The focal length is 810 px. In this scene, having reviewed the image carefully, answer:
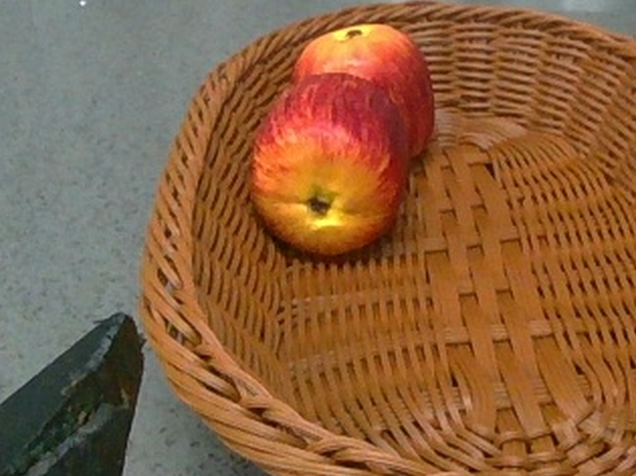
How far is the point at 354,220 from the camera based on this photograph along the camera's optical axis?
32.1cm

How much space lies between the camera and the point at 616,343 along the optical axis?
0.970 feet

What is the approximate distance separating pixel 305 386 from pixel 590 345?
10.6 cm

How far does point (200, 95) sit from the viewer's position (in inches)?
14.01

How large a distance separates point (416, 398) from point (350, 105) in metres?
0.12

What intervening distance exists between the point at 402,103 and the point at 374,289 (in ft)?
0.28

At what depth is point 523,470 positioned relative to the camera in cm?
25.2

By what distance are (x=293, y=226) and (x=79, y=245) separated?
111 millimetres

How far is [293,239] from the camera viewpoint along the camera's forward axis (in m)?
0.33

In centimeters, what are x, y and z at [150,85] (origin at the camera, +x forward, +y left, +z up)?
(51.4, 10.5, 9.7)

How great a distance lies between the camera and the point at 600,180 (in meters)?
0.39

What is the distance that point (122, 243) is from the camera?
37.8 centimetres

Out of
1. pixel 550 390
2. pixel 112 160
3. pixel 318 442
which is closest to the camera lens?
pixel 318 442

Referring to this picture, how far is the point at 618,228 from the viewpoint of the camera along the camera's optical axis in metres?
0.36

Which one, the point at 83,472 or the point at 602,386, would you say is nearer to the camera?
the point at 83,472

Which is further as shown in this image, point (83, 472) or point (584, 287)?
point (584, 287)

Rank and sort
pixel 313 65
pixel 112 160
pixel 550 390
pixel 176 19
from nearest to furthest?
pixel 550 390 < pixel 313 65 < pixel 112 160 < pixel 176 19

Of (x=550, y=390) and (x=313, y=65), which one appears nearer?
(x=550, y=390)

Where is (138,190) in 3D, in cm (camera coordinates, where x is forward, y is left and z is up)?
(41.3, 8.9, 2.4)

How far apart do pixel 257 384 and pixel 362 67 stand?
185 millimetres

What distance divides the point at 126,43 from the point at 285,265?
1.005 feet

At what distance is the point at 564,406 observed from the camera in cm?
27.1

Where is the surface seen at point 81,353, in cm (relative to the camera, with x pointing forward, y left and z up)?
(9.2, 2.6, -1.2)
